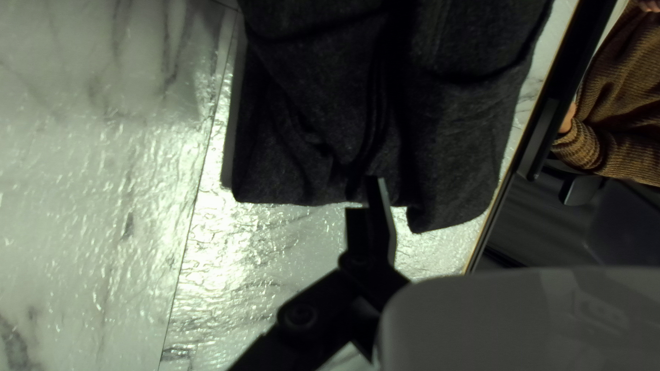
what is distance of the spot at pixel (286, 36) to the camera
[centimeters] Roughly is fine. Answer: about 14 cm
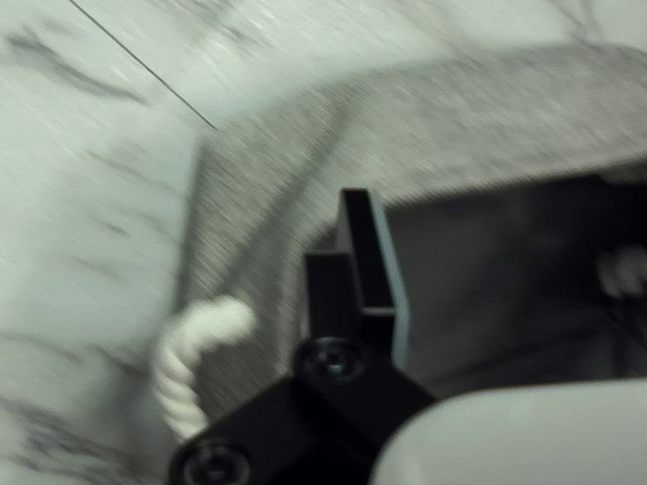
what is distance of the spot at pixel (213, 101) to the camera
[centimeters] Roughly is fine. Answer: about 38 cm
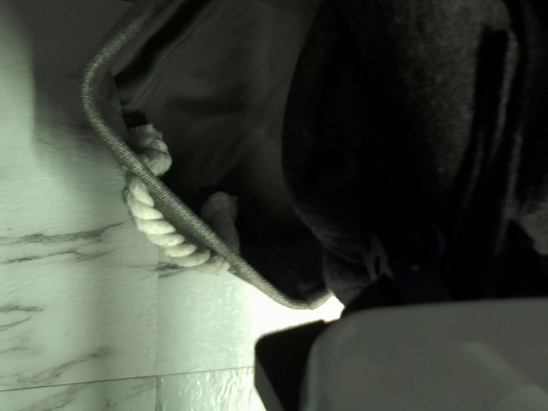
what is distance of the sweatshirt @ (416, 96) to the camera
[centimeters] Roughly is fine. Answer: about 12 cm
